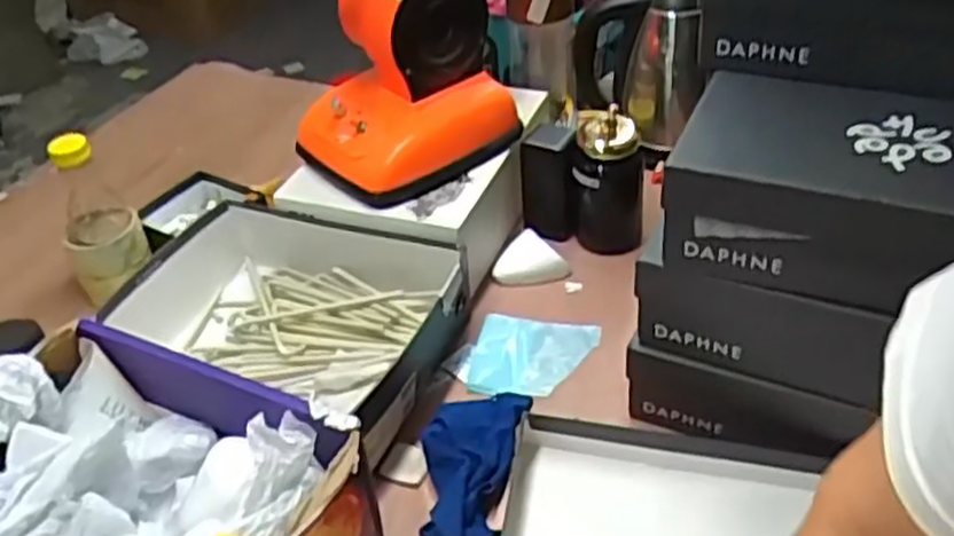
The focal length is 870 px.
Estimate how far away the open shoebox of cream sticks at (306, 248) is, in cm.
91.6
